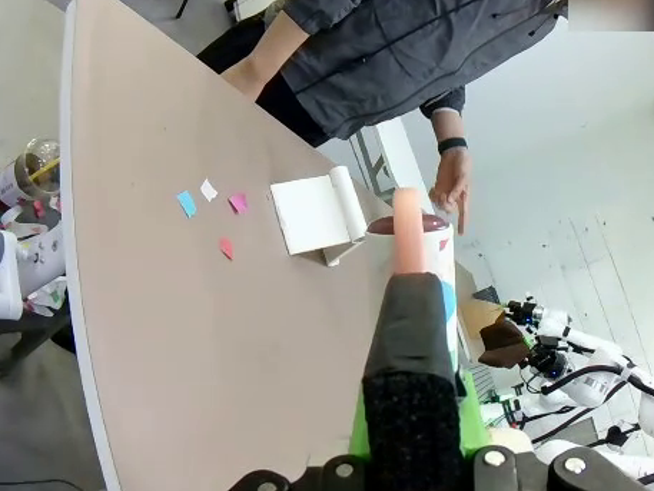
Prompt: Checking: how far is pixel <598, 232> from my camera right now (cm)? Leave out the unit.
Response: 384.2

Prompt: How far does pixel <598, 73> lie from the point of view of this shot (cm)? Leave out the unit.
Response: 329.2

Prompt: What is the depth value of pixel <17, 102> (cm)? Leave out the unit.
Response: 130.1

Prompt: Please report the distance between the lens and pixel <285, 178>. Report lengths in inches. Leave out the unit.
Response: 29.5

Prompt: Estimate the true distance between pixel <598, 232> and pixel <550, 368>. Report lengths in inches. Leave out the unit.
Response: 120.9

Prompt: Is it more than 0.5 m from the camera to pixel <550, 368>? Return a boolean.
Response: True

